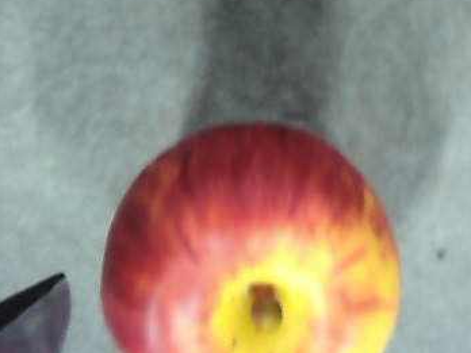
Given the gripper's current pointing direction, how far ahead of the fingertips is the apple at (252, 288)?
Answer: Close to 6 millimetres.
